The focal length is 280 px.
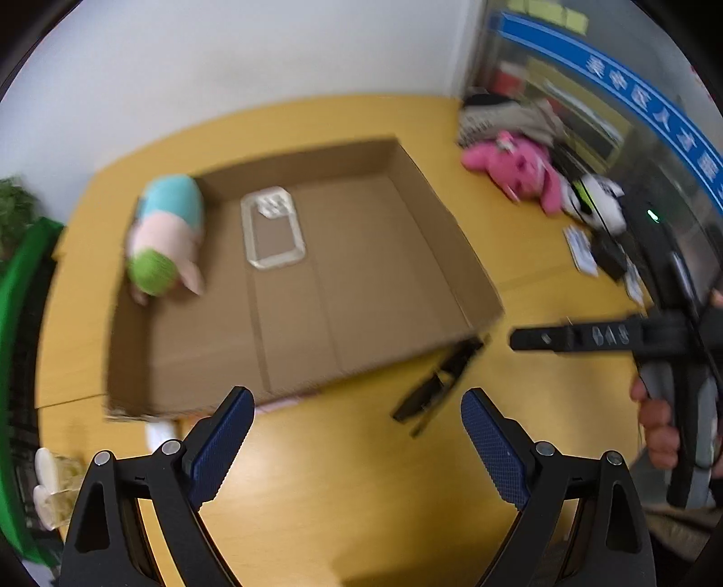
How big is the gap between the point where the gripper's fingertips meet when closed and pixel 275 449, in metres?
0.185

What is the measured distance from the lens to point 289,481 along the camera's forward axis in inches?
9.38

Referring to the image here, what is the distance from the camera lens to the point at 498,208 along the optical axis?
17.55 inches

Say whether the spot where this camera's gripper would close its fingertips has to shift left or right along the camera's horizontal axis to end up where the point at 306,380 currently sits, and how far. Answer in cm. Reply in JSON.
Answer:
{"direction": "left", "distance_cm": 5.4}

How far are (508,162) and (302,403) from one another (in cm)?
54.1

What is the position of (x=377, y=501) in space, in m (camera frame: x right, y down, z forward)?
(0.020, 0.193, 0.233)

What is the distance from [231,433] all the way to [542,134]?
0.716 metres

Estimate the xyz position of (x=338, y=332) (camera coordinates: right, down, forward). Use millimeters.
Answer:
(-22, 24, 311)

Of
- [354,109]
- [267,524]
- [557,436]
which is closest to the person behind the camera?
[267,524]

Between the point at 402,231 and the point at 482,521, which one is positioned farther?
the point at 402,231

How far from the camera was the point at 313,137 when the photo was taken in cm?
52.7

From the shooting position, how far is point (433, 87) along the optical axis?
0.738m

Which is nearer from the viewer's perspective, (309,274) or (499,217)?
(309,274)

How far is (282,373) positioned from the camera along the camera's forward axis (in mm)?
286

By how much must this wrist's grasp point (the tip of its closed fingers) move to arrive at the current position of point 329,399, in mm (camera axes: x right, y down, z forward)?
(-30, 59, 151)

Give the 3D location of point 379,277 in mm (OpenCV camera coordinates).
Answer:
(27, -42, 348)

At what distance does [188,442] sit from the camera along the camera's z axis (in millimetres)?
70

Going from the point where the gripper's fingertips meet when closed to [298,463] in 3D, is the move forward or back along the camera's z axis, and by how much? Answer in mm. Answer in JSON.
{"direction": "forward", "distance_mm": 118}

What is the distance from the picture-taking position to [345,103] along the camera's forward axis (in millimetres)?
641

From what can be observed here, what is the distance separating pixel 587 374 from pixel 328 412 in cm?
37.5

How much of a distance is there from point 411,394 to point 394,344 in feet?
0.197

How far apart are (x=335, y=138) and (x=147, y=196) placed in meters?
0.414

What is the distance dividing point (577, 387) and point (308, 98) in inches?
38.13

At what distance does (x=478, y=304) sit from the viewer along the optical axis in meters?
0.312

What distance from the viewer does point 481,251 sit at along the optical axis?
391mm

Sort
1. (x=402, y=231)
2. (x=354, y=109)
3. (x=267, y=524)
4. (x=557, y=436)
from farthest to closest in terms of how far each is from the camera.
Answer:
1. (x=354, y=109)
2. (x=402, y=231)
3. (x=557, y=436)
4. (x=267, y=524)

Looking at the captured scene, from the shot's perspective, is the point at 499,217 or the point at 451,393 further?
the point at 499,217
